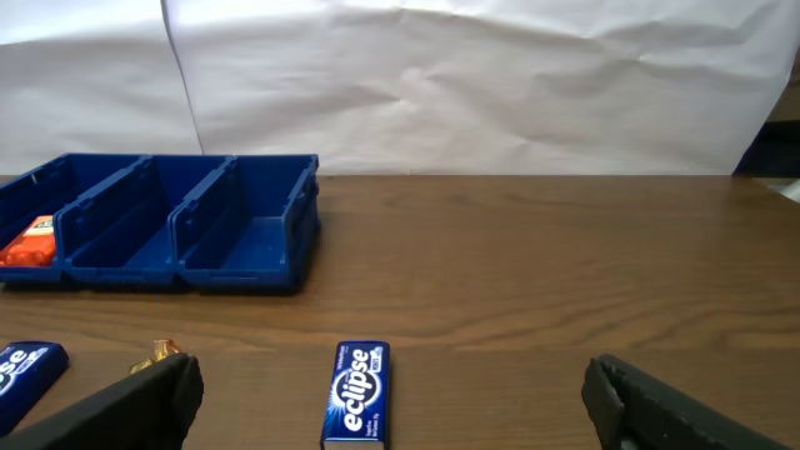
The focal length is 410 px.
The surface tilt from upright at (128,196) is 1 degree.
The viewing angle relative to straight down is 60 degrees.
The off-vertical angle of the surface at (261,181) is 1 degree.
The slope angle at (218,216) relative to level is 87 degrees.
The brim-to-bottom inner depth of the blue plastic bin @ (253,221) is 7.9cm.
